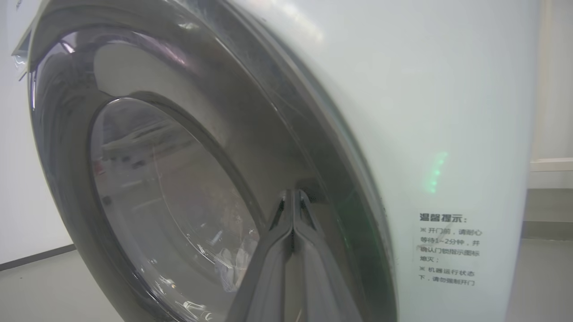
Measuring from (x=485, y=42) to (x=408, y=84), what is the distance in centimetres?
3.0

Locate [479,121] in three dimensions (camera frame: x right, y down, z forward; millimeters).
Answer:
(85, -25, 91)

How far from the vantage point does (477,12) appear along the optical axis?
0.081 metres

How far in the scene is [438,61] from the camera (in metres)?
0.092

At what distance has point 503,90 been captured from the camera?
3.40 inches

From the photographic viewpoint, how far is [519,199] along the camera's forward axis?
0.317 ft

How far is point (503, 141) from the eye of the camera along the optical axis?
0.091m

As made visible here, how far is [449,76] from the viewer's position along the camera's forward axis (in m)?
0.091

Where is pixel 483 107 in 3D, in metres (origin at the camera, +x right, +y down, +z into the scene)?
(0.085, -0.030, 0.090)

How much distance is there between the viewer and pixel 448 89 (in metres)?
0.093

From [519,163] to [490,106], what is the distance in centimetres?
3.0

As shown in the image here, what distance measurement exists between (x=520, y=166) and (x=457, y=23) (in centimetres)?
6.8

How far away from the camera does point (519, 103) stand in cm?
8.7

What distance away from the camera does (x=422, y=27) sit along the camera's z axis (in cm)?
9.0

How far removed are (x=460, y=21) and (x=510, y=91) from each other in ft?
0.117

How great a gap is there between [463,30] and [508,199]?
7.7 centimetres

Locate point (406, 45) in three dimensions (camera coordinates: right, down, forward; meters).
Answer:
(0.054, -0.058, 0.094)
